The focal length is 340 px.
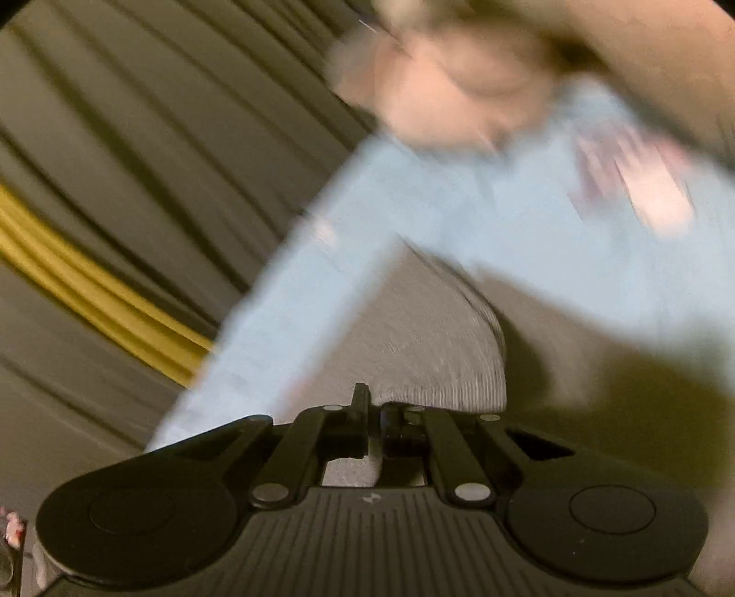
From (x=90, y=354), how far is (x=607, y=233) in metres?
1.485

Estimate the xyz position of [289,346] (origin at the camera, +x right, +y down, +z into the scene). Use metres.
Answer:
(-0.095, 0.038, 0.383)

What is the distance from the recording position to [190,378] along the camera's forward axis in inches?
46.48

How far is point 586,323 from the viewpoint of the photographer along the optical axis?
17.4 centimetres

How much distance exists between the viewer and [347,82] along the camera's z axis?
38.4 centimetres

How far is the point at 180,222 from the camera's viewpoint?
106.4cm

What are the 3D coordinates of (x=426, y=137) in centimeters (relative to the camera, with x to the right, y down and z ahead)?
(6.1, -20.0, 34.8)

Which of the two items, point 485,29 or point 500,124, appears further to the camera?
point 500,124

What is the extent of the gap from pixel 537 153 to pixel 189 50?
129.3 cm

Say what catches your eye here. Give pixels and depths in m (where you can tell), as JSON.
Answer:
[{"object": "pants", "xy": [437, 358]}, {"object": "pink plush toy", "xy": [450, 92], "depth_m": 0.284}, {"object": "sheet", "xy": [551, 257], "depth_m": 0.216}]

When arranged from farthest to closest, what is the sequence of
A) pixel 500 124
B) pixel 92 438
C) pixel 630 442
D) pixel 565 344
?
1. pixel 92 438
2. pixel 500 124
3. pixel 565 344
4. pixel 630 442

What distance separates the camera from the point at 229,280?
1.225 metres

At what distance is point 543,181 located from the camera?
0.252 m

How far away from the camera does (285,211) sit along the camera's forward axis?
124.7cm

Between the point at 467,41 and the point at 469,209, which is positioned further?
the point at 469,209

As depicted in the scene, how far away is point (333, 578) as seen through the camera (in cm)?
3.7

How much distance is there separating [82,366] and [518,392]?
1.456m

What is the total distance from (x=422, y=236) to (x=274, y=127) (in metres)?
1.089
